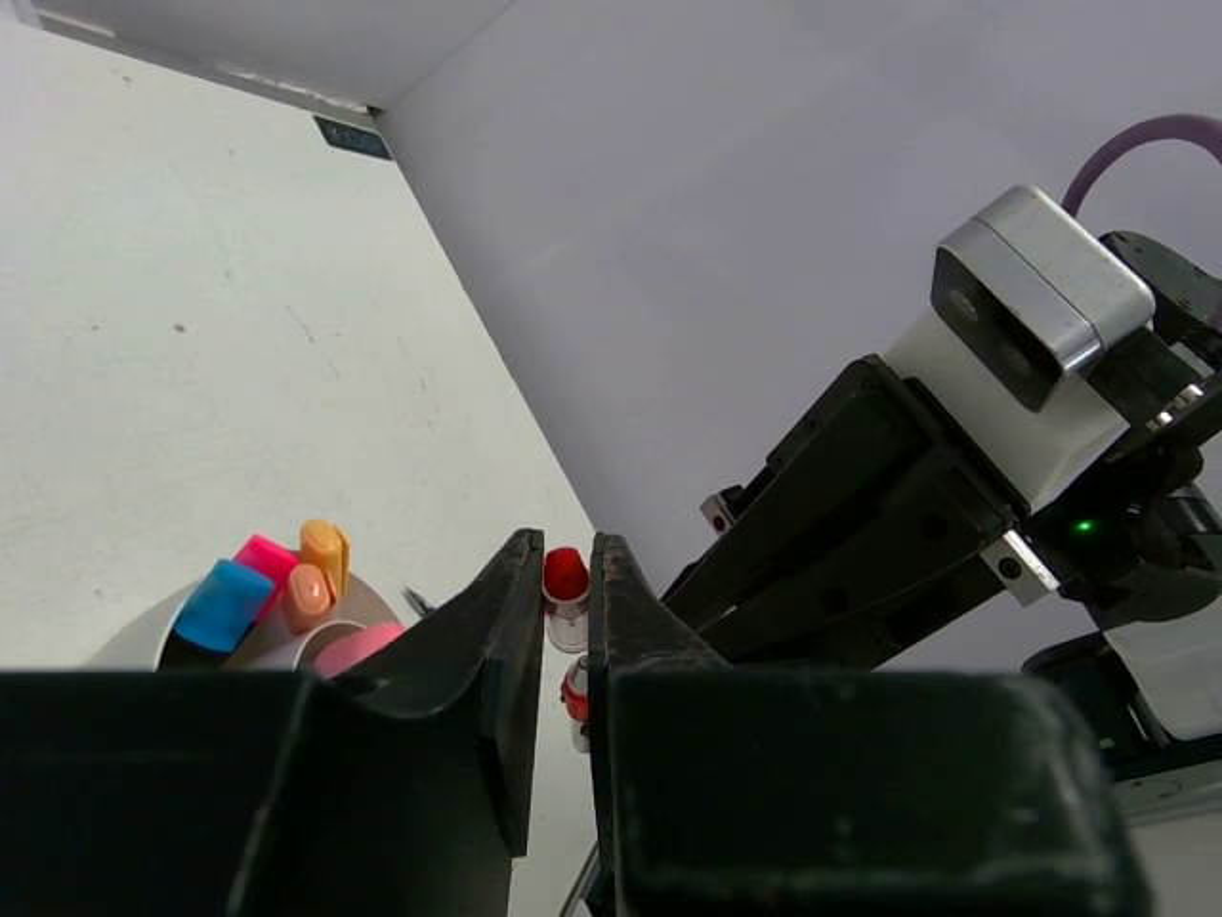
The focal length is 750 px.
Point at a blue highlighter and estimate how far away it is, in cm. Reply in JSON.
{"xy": [222, 606], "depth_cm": 30.2}
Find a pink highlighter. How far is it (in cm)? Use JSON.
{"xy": [260, 553], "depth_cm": 32.1}
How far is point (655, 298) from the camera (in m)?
0.826
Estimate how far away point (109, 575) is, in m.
0.376
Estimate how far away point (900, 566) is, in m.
0.198
